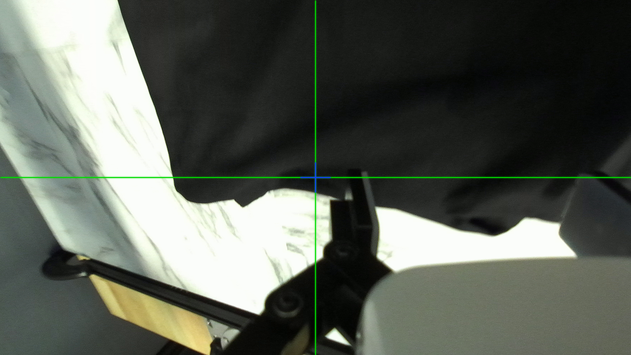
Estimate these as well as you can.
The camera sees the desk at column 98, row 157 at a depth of 40.2 cm.
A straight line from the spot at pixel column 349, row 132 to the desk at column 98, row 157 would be 32.3 cm long.
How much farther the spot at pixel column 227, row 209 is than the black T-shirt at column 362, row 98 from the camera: 13.4 cm.
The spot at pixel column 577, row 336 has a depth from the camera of 6.2 cm.
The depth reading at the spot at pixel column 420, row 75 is 18.6 cm.
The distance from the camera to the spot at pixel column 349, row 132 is 22.0 cm.
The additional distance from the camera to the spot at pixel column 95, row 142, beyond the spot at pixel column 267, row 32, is 17.1 cm.
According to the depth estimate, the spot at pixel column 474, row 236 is 23.4 cm from the camera.
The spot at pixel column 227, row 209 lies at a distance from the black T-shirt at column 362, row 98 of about 19.0 cm.
